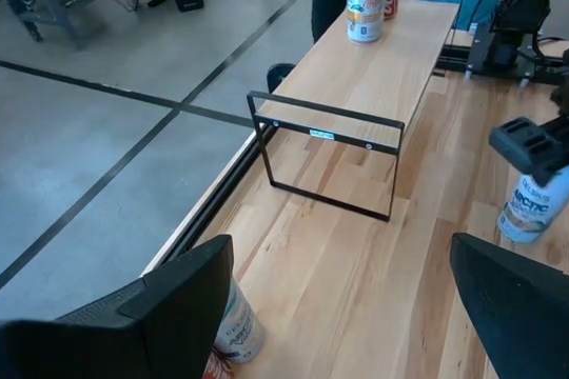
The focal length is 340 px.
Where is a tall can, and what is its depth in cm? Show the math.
Position in the image: (363, 32)
Edges: (348, 21), (383, 21)
Size in the image = 383 - 348 = 35 px
Real size ~ 5.4 cm
Distance = focal length * real size / size in the image = 340 * 5.4 / 35 = 52.5 cm
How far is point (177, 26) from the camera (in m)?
3.046
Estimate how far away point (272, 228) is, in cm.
51.3
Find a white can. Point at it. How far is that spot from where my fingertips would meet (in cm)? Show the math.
Where the fingertips would meet: at (344, 252), depth ~ 11.0 cm
White can: at (537, 203), depth ~ 39.4 cm
Ahead = object depth - fingertip depth = 39.4 - 11.0 = 28.4 cm
Right of the fingertips ~ 25.3 cm
Down from the fingertips ~ -0.6 cm
Straight-line distance = sqrt(ahead**2 + right**2 + down**2) = sqrt(28.4**2 + 25.3**2 + (-0.6)**2) = 38.0 cm
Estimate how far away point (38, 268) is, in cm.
152.1
